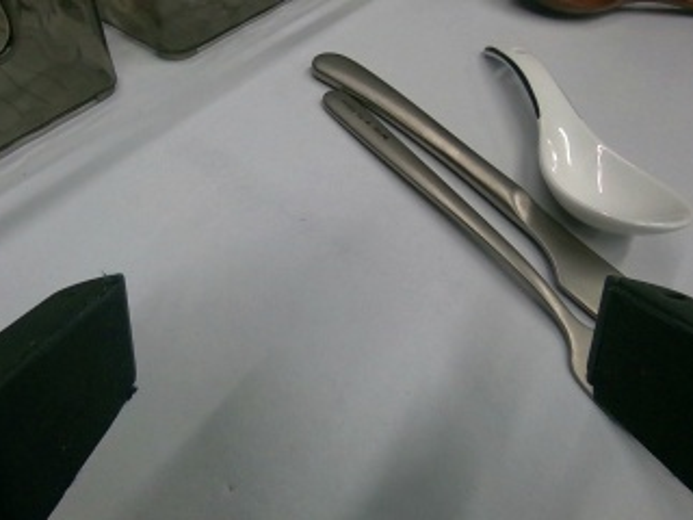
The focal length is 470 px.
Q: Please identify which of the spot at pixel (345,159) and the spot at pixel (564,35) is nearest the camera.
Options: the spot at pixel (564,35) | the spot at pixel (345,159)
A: the spot at pixel (345,159)
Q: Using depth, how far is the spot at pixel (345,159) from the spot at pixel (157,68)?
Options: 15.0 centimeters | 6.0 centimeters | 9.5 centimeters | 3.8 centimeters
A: 9.5 centimeters
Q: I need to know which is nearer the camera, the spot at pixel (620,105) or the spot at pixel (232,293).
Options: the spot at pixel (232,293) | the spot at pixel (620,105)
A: the spot at pixel (232,293)
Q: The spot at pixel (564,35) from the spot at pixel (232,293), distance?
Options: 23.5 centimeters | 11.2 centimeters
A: 23.5 centimeters
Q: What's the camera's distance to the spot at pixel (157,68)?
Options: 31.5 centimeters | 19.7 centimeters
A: 19.7 centimeters
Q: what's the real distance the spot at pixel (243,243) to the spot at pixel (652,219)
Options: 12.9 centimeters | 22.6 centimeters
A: 12.9 centimeters
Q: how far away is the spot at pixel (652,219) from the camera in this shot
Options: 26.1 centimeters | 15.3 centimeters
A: 15.3 centimeters
